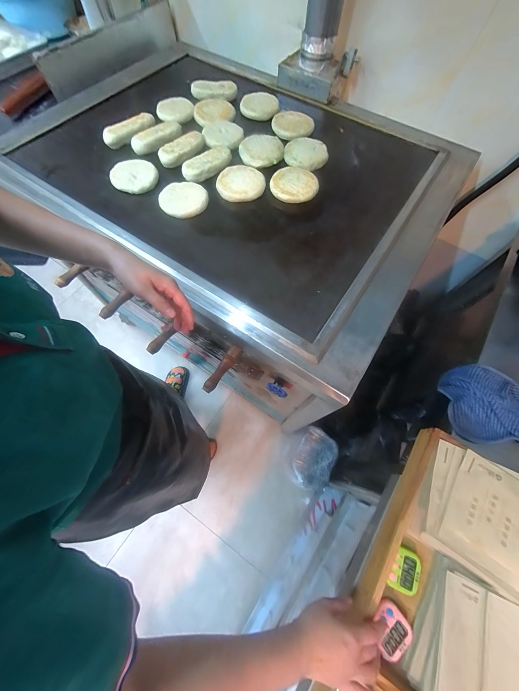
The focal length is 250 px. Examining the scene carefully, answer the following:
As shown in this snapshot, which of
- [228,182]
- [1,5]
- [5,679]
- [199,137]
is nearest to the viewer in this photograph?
[5,679]

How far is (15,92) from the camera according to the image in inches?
41.89

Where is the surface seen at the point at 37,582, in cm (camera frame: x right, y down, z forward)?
(-13.3, 14.3, 15.2)

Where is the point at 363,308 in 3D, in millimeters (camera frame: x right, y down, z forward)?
(219, -78, 534)

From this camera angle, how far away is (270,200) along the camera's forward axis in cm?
67.2

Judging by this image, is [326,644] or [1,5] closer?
[326,644]

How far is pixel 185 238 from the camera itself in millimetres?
593

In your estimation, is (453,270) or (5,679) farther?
(453,270)

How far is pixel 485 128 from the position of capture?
0.92 metres

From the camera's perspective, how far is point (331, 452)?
0.97m

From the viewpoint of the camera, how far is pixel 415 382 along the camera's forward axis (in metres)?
1.11

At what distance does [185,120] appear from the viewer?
80.5 cm

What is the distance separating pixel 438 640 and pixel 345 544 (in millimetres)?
307

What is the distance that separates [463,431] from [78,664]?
705 millimetres

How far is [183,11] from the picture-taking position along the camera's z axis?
103.9cm

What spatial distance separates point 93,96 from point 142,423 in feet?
3.79

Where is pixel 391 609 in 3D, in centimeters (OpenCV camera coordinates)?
(22.4, 44.9, 42.8)

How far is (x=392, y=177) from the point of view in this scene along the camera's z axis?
73.2cm

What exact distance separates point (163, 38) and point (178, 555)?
7.358 ft

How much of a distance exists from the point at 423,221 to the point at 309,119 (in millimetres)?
487

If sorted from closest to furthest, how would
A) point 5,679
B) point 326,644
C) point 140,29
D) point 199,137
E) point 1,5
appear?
point 5,679, point 326,644, point 199,137, point 140,29, point 1,5

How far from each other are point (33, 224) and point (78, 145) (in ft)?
2.05

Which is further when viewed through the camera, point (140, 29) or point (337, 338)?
point (140, 29)
